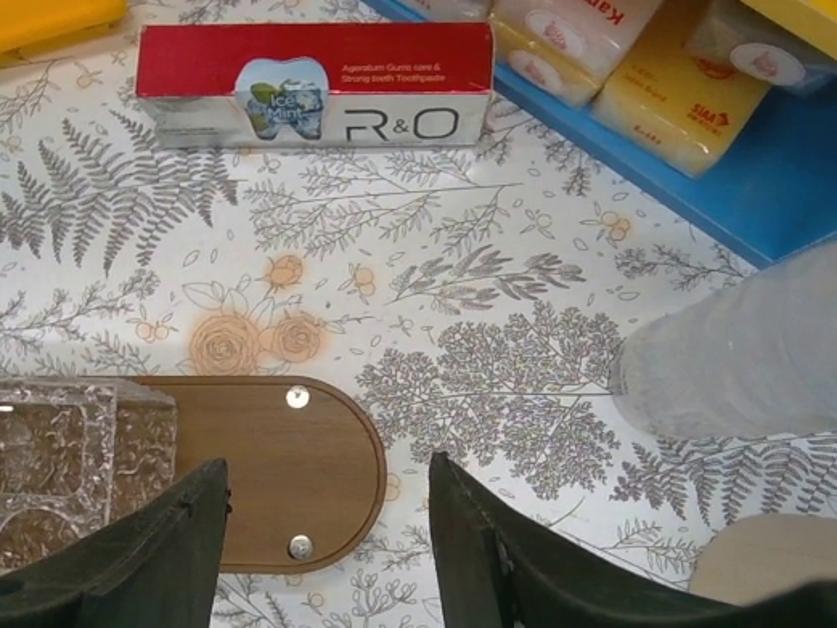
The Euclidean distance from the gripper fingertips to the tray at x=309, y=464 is 173 mm.
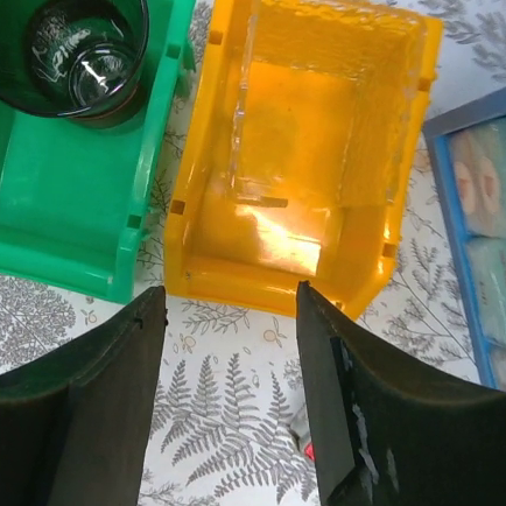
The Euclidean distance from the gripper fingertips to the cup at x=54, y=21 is 189 mm.
